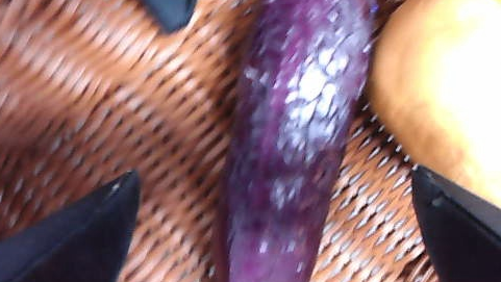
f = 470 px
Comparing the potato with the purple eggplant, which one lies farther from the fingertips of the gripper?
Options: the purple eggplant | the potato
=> the potato
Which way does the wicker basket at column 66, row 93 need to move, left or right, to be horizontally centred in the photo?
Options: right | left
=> right
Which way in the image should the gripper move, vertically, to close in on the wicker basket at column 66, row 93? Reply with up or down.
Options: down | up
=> up
